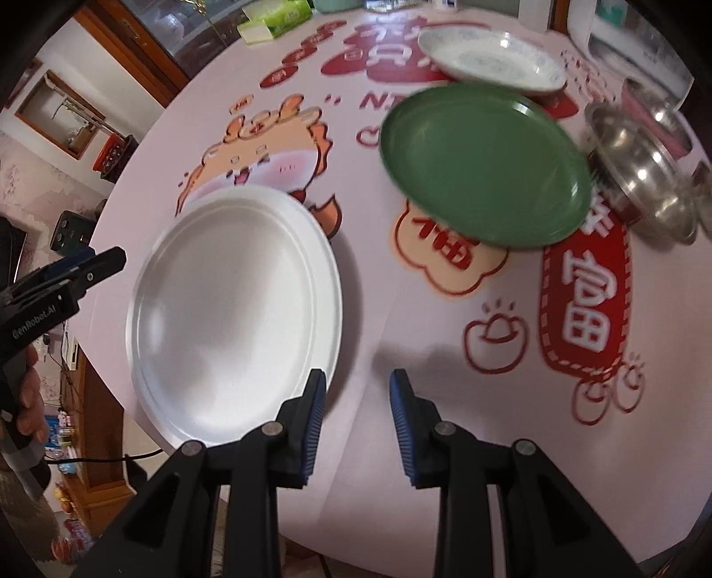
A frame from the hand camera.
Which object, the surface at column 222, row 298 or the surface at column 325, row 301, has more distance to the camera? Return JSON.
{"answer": "surface at column 222, row 298"}

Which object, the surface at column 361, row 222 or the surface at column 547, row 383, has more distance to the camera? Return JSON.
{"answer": "surface at column 361, row 222"}

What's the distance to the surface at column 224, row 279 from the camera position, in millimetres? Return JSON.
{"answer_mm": 200}

